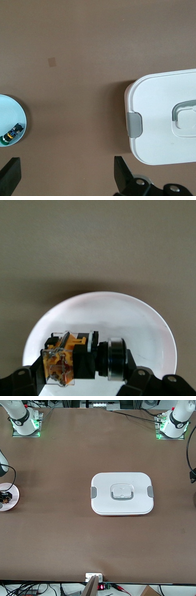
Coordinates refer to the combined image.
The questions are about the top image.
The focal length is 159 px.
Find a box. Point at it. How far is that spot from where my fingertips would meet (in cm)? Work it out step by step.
Where the fingertips would meet: at (68, 159), depth ≈ 16.4 cm
Box: at (167, 114), depth ≈ 38.7 cm
Ahead = object depth - fingertip depth = 38.7 - 16.4 = 22.3 cm
Right of the fingertips ≈ 22.8 cm
Down from the fingertips ≈ -2.5 cm
Straight-line distance = √(ahead² + right² + down²) = √(22.3² + 22.8² + (-2.5)²) = 32.0 cm
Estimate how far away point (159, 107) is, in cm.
38.4
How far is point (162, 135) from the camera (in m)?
0.394
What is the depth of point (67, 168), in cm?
57.9
